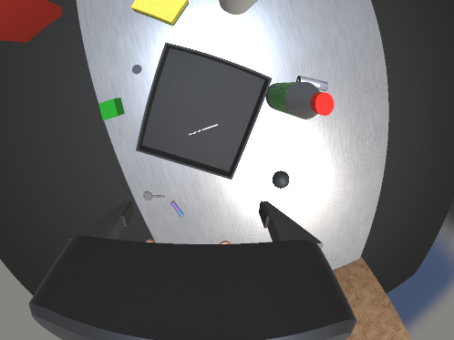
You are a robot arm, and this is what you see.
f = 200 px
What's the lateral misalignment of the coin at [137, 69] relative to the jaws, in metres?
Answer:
Around 0.13 m to the left.
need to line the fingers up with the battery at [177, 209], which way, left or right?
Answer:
The battery at [177, 209]? left.
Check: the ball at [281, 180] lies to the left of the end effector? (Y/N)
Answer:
N
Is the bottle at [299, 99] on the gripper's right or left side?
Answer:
Looks like right.
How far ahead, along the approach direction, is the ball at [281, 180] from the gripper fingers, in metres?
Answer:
0.24 m forward.
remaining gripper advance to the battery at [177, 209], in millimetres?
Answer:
Around 265 mm forward.
